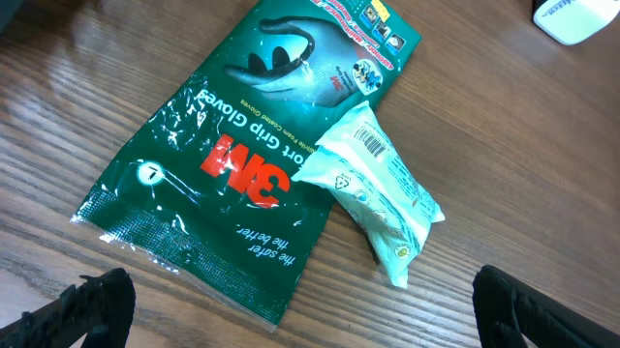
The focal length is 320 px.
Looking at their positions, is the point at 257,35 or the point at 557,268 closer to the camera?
the point at 257,35

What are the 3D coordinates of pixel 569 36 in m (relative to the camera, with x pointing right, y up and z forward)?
(0.359, 0.192, 0.431)

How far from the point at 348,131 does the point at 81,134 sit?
0.172 metres

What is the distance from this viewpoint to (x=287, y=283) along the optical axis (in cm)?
21.6

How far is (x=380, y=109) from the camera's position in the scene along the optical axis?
0.291 metres

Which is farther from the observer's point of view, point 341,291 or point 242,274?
point 341,291

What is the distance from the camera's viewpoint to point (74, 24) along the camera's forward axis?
0.208 meters

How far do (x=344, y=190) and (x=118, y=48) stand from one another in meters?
0.183

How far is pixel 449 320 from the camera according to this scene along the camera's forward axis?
0.874ft

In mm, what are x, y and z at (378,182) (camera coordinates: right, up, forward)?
(47, -5, 217)

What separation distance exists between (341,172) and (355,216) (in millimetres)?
42

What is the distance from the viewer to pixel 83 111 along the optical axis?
198 mm

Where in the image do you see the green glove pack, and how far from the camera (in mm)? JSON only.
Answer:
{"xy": [253, 156], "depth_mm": 218}

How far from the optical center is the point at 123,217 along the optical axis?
0.190m

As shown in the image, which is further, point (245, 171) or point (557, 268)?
point (557, 268)

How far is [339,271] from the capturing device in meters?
0.239

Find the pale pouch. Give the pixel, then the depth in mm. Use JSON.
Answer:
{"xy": [378, 188], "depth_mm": 216}

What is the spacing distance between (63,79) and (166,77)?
6.0cm

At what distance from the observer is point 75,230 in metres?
0.182
